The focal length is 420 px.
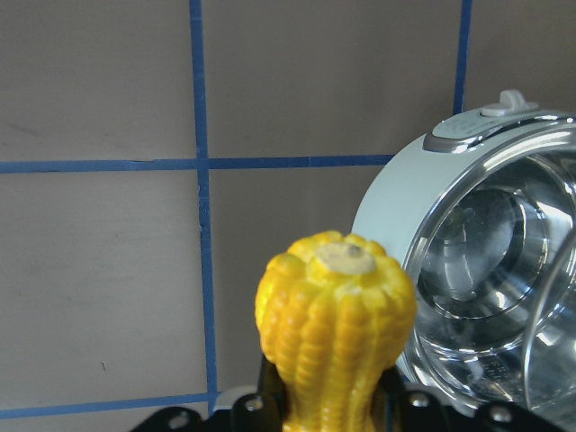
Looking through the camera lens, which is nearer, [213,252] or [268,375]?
[268,375]

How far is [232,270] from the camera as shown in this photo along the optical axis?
0.399m

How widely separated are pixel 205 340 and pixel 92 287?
0.386 ft

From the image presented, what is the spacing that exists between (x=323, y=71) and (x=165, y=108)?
14.3 cm

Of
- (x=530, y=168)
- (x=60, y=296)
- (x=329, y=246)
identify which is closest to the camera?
(x=329, y=246)

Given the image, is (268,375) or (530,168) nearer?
(268,375)

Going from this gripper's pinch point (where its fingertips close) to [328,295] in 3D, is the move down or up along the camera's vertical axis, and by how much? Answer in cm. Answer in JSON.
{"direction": "up", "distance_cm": 3.7}

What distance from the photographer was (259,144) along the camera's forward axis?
0.377 metres

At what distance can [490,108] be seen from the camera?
314 mm

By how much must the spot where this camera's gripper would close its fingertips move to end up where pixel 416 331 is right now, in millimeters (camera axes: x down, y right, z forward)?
(23, 75, 131)

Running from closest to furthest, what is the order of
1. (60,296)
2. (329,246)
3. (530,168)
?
(329,246) < (530,168) < (60,296)

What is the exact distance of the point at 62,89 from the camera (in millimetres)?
345

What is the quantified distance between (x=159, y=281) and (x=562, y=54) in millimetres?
442

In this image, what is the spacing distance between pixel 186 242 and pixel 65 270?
111mm

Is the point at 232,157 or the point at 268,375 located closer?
the point at 268,375

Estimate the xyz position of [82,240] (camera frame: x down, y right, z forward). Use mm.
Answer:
(23, -188, 374)

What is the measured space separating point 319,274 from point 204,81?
28.8cm

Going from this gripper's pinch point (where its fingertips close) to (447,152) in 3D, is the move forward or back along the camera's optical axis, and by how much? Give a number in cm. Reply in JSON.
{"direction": "forward", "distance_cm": 14.0}

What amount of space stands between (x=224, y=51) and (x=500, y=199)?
0.922ft

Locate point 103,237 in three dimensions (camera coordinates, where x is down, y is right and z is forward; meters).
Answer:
(0.020, -0.170, 0.376)

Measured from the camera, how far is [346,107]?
381 millimetres

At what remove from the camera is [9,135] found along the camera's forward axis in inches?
13.67

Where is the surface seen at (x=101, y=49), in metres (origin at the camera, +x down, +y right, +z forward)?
(-0.137, -0.157, 0.343)

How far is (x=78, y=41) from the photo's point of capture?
0.339m

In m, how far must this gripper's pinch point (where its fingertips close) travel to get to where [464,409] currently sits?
0.197

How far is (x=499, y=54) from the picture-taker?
39.0cm

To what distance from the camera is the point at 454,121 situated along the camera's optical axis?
0.336 meters
